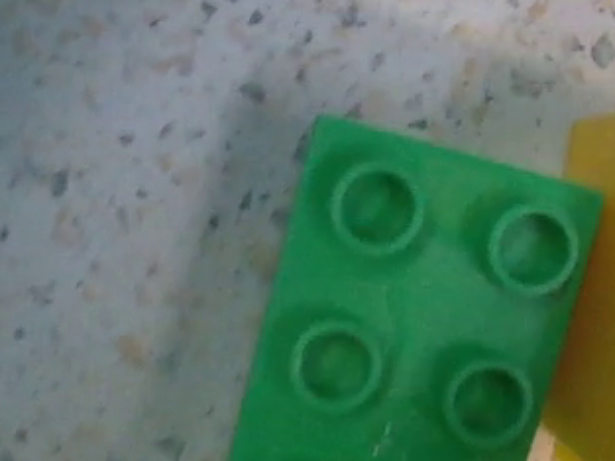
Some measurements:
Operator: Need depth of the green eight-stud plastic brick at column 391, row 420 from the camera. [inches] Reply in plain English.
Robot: The distance from the camera to the green eight-stud plastic brick at column 391, row 420 is 3 inches.
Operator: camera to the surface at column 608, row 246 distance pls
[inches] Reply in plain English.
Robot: The surface at column 608, row 246 sits 3 inches from the camera.
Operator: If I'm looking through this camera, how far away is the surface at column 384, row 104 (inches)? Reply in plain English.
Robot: By my estimate, the surface at column 384, row 104 is 4 inches from the camera.
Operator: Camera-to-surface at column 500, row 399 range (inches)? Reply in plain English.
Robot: The z-distance from the camera to the surface at column 500, row 399 is 3 inches.
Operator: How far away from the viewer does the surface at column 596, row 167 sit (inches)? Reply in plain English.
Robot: The surface at column 596, row 167 lies at roughly 3 inches from the camera.
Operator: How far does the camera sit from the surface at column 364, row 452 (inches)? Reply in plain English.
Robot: The surface at column 364, row 452 has a depth from the camera of 3 inches.
